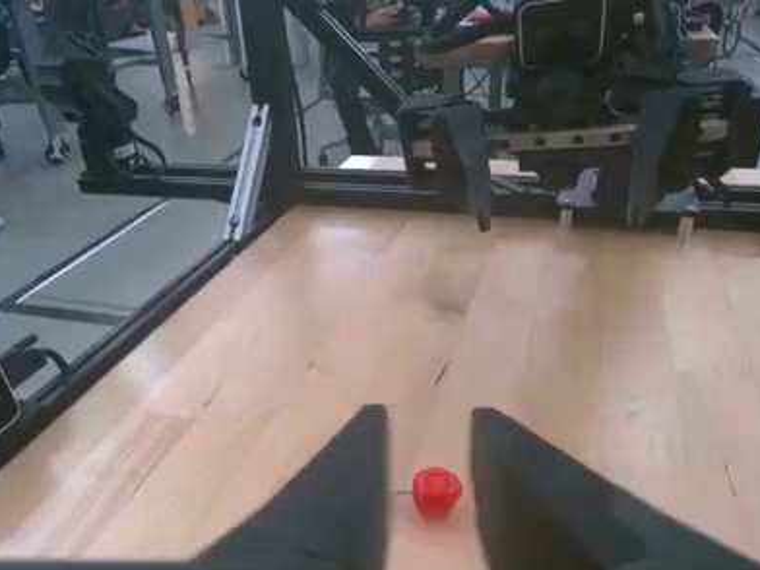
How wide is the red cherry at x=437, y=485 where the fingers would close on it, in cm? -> 2.2cm
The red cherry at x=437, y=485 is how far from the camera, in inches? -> 12.1in
